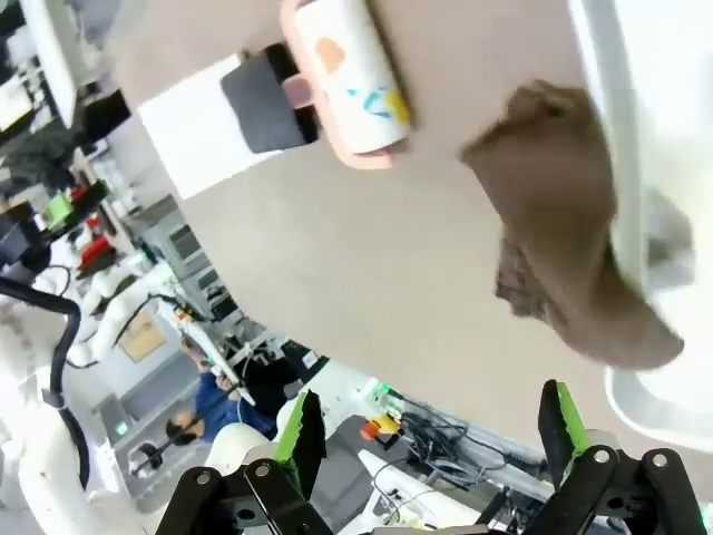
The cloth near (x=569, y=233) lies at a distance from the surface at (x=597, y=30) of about 3.8 inches.
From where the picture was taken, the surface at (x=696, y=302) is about 6.8 inches away.
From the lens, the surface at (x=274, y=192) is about 17.6 inches away.
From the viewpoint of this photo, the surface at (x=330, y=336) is 23.1 inches away.
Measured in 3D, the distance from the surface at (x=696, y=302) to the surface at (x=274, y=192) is 16.2 inches.
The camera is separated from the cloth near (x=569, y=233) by 6.8 inches.
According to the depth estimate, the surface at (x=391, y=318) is 17.1 inches from the camera.
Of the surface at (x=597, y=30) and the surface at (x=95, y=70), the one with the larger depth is the surface at (x=95, y=70).
